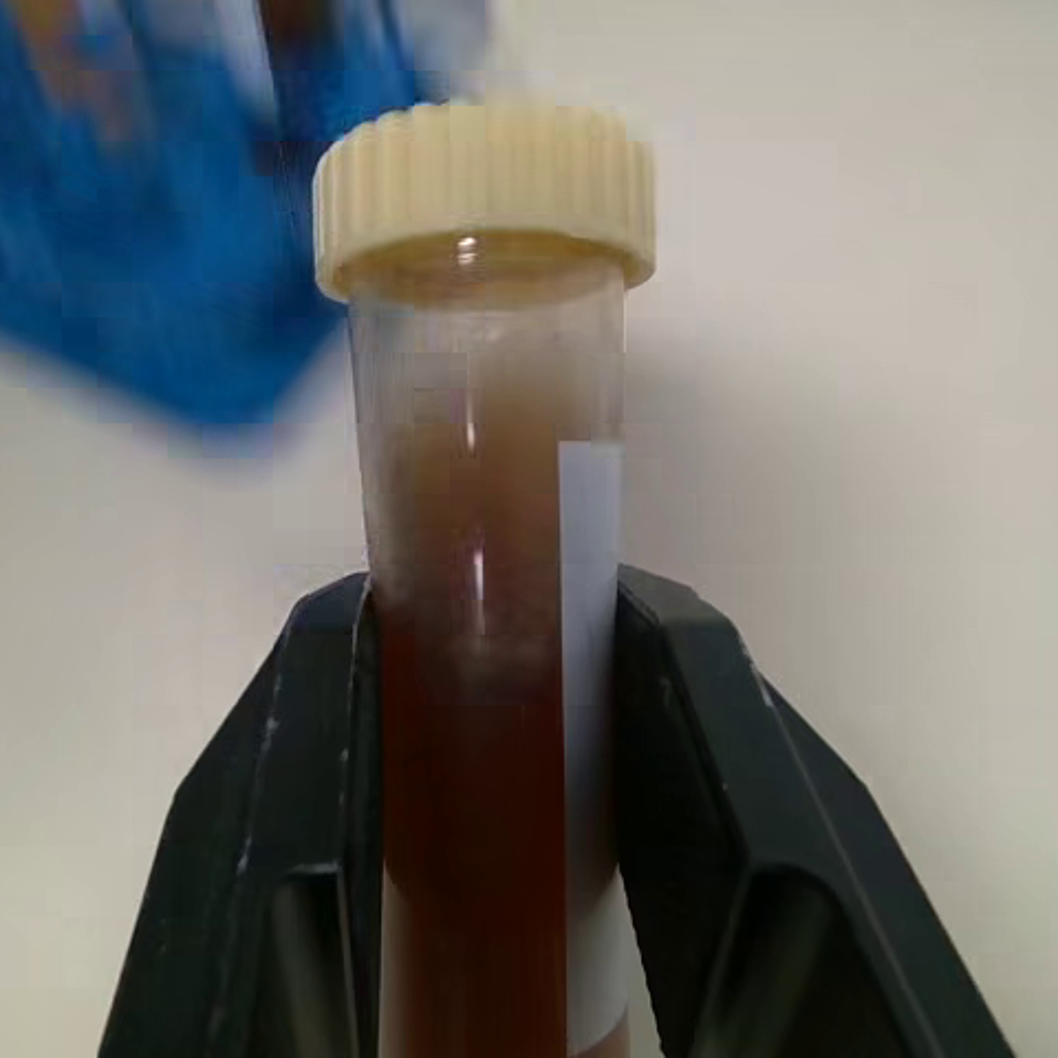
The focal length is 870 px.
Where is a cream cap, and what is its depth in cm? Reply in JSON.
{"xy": [455, 166], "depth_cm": 7.5}
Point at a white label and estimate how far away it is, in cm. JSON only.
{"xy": [598, 915], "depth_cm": 8.1}
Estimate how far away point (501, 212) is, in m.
0.07
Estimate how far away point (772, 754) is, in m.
0.06
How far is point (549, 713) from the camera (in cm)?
7.7
